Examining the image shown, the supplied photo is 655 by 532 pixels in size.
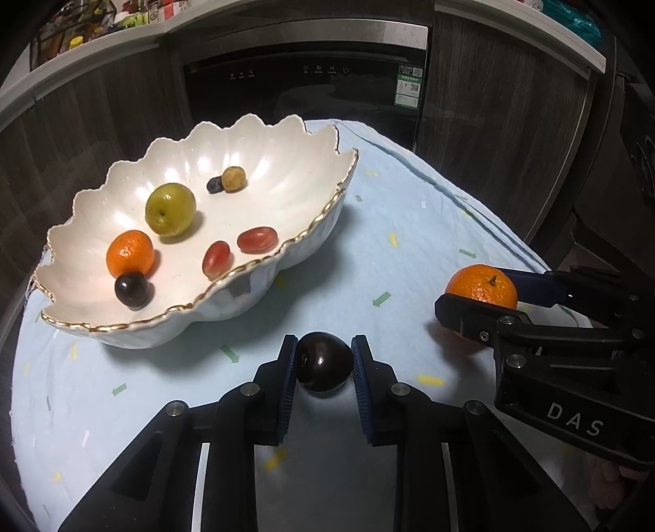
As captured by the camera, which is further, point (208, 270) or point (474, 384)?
point (208, 270)

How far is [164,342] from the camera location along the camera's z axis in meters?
0.109

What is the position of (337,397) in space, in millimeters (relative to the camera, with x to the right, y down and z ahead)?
(8, 62, 122)

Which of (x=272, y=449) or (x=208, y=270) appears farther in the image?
(x=208, y=270)

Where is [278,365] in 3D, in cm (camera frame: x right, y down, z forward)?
(-1.7, 3.3, 9.2)

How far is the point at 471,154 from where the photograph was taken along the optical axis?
37.3 cm

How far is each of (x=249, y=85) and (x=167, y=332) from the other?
567 millimetres

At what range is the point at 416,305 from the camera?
0.516ft

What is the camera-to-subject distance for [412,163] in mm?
277

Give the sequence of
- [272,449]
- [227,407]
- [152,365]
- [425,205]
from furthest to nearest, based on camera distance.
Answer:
[425,205]
[152,365]
[272,449]
[227,407]

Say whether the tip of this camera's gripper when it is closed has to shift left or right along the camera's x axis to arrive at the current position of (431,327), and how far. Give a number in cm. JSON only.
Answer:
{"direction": "right", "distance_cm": 6.9}

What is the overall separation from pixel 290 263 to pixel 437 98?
0.425 metres

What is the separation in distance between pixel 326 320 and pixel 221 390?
0.250 feet

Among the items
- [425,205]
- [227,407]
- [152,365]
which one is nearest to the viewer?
[227,407]

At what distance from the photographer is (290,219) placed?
0.647 feet

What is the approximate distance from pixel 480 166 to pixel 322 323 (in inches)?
17.85

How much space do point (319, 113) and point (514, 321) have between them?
0.518m

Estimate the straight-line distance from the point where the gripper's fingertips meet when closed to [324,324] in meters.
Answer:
0.023

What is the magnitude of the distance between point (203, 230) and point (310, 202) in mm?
97

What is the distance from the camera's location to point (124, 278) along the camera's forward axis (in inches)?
5.35

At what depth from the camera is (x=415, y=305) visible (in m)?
0.158

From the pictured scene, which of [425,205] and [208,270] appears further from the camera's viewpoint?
[425,205]

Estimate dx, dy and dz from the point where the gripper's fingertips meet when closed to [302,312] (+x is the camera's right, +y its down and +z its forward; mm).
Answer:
(-13, -14, 26)

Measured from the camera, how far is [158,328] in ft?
0.293

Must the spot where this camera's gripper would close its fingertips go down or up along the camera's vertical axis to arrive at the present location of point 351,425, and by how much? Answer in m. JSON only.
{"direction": "down", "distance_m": 0.039}

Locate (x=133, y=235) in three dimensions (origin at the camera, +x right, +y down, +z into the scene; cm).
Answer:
(-14.8, -3.4, 15.3)

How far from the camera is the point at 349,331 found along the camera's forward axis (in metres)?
0.148
